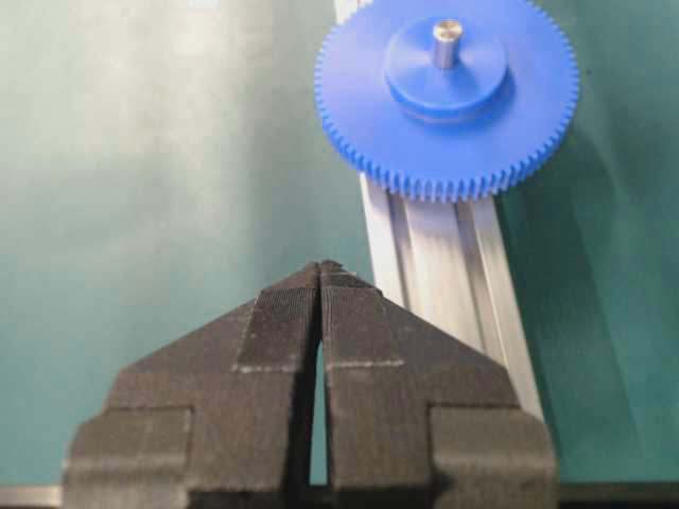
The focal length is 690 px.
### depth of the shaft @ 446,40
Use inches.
approximately 10.8 inches

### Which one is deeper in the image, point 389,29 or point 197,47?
point 197,47

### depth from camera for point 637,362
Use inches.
approximately 11.9 inches

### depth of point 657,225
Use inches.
approximately 12.9 inches

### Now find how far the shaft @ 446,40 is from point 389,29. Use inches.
approximately 1.6 inches

